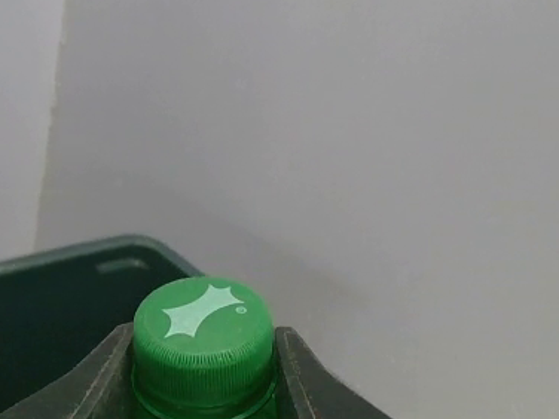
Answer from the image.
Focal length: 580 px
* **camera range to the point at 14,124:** 46.1 centimetres
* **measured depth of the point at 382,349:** 49.3 centimetres
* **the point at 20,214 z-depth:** 51.9 centimetres
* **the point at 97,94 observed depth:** 48.9 centimetres
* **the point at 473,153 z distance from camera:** 42.0 centimetres
